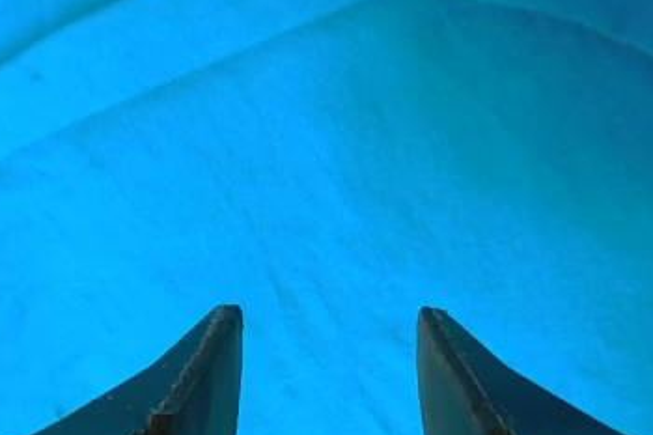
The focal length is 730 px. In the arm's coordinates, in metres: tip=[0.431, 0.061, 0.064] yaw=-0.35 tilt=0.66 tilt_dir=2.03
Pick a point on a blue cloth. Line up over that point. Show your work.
Blue cloth: at (334, 53)
Going straight down, the gripper lands at: (426, 230)
Gap right in the picture ≈ -0.025 m
Gap up in the picture ≈ 0.044 m
Picture right, in the arm's axes = (cos(yaw), sin(yaw)) = (cos(-0.35), sin(-0.35)) = (0.939, -0.343)
Picture up, in the arm's axes = (-sin(yaw), cos(yaw)) = (0.343, 0.939)
Move = gap right × picture right + gap up × picture up = -0.025 × (0.939, -0.343) + 0.044 × (0.343, 0.939) = (-0.008, 0.050) m
Goal = tip + move = (0.431, 0.061) + (-0.008, 0.050) = (0.423, 0.111) m
Distance to move = √((-0.008)² + 0.050²) = 0.051 m
Already lined up (within 0.02 m)? 0.051 ≥ 0.02, so no
